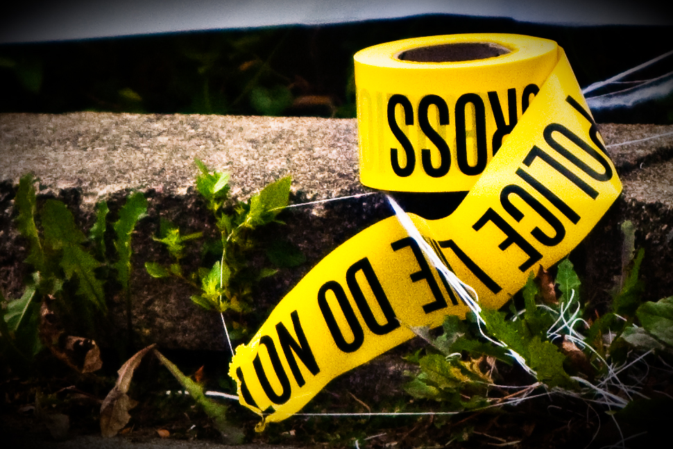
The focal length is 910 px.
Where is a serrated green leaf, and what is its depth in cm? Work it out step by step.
Pixel: (125, 235)
Edge pixels: (122, 287), (135, 192)
Apparent span = sqrt((135 - 122)^2 + (287 - 192)^2) = 96 px
Real span: about 5.4 cm
Depth = focal length * real span / apparent span = 910 * 5.4 / 96 = 51.2 cm
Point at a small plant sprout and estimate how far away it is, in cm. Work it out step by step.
Pixel: (229, 243)
Edge pixels: (200, 306), (285, 177)
Apparent span = sqrt((285 - 200)^2 + (306 - 177)^2) = 154 px
Real span: about 8.5 cm
Depth = focal length * real span / apparent span = 910 * 8.5 / 154 = 50.2 cm
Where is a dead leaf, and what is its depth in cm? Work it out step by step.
Pixel: (120, 397)
Edge pixels: (105, 437), (150, 345)
Apparent span = sqrt((150 - 105)^2 + (437 - 345)^2) = 102 px
Real span: about 5.5 cm
Depth = focal length * real span / apparent span = 910 * 5.5 / 102 = 49.1 cm
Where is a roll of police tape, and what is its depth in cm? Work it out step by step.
Pixel: (440, 148)
Edge pixels: (260, 414), (565, 59)
Apparent span = sqrt((565 - 260)^2 + (414 - 59)^2) = 468 px
Real span: about 24.7 cm
Depth = focal length * real span / apparent span = 910 * 24.7 / 468 = 48.0 cm
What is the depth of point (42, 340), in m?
0.52
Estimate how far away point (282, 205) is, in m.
0.50
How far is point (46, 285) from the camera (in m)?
0.51
